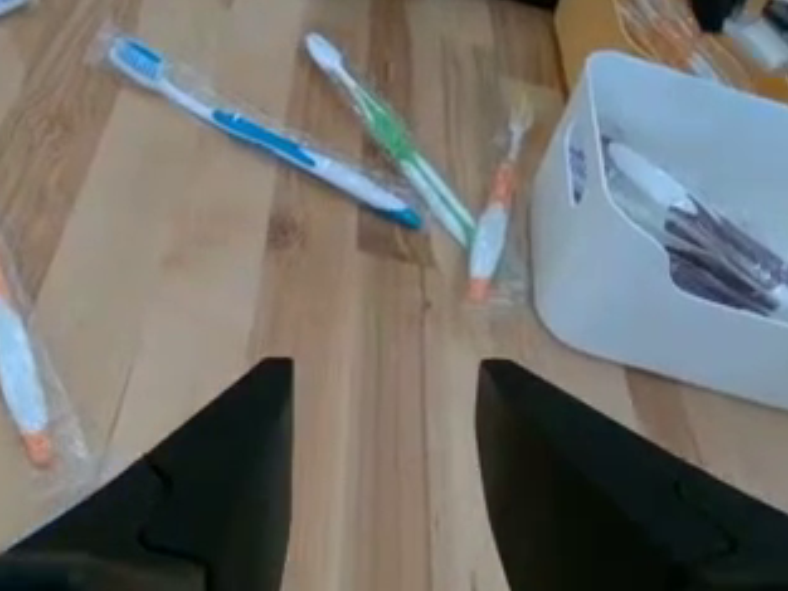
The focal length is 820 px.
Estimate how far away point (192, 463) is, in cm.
7.4
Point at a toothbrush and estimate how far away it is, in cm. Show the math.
Location: (139, 61)
Edge pixels: (108, 44), (418, 228)
Size in the image = sqrt((418 - 108)^2 + (228 - 44)^2) = 360 px
True size ≈ 19.0 cm
Distance = focal length * true size / size in the image = 820 * 19.0 / 360 = 43.3 cm
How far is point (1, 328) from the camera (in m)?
0.307
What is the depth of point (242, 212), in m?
0.389
